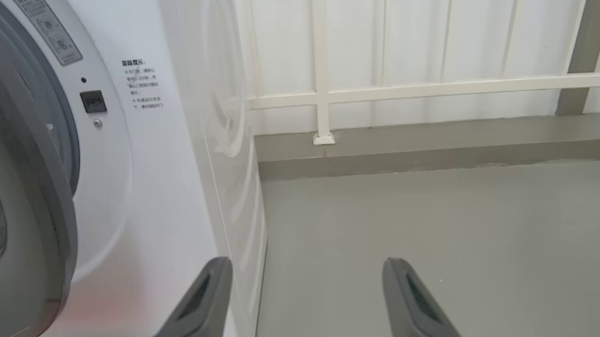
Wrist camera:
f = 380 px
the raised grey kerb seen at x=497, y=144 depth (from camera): 1.3 m
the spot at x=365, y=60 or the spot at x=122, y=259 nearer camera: the spot at x=122, y=259
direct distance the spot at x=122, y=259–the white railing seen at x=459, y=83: 1.2 m
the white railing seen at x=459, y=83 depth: 1.4 m
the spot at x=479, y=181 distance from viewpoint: 1.2 m
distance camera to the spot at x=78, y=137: 0.4 m
